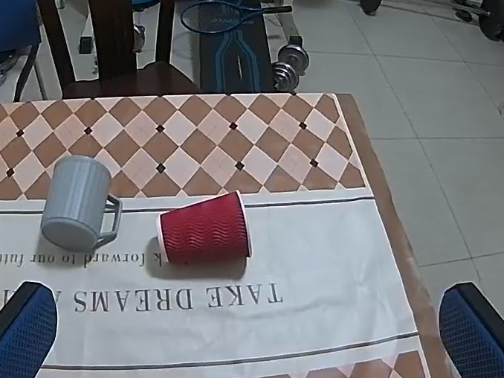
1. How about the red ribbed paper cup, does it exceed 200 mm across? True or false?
False
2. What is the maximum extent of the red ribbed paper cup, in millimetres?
104
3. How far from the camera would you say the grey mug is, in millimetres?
536
